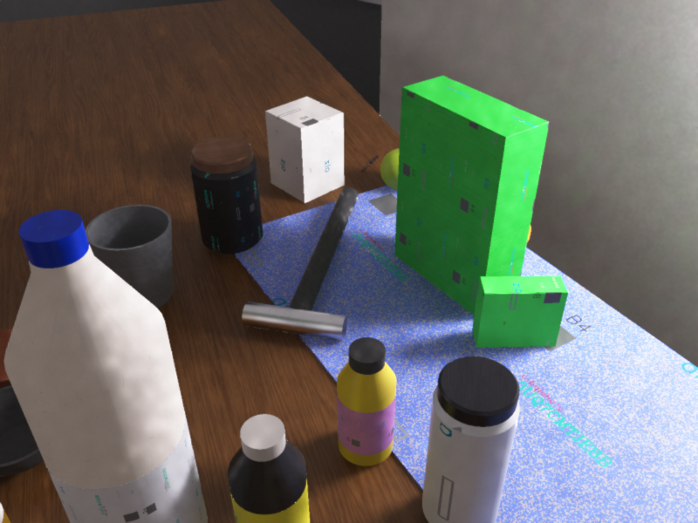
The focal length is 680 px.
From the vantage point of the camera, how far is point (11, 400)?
2.058 feet

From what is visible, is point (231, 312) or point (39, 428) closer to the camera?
point (39, 428)

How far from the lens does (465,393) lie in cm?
46.0

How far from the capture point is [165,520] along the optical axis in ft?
1.434

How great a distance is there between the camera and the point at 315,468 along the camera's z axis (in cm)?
59.3

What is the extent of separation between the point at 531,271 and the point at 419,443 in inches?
11.90

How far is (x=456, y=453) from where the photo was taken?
1.547 ft

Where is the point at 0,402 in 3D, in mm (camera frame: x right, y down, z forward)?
(-321, 130, 623)

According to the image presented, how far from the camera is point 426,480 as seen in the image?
52.6 cm

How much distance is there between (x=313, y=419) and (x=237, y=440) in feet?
0.238

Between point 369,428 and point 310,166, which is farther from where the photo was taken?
point 310,166

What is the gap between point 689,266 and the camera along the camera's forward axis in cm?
103.8

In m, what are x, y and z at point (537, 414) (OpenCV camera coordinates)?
(0.178, 0.145, 0.638)

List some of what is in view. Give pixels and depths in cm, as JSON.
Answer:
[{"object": "jar", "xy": [469, 441], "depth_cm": 46.0}, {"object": "hammer", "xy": [310, 286], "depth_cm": 75.8}, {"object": "cup", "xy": [138, 261], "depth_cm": 71.2}]

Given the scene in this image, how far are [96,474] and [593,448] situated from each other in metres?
0.427

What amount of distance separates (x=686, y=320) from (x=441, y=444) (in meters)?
0.753

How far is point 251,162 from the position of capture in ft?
2.651

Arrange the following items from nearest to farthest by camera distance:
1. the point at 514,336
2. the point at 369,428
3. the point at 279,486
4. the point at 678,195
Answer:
1. the point at 279,486
2. the point at 369,428
3. the point at 514,336
4. the point at 678,195
